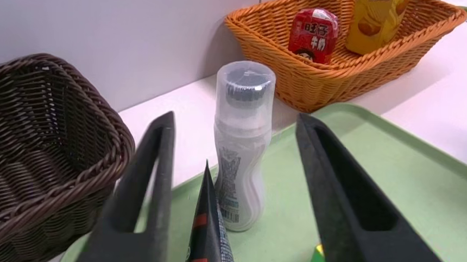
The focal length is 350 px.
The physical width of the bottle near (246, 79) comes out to 4 cm.
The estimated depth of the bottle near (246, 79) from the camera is 23 cm.
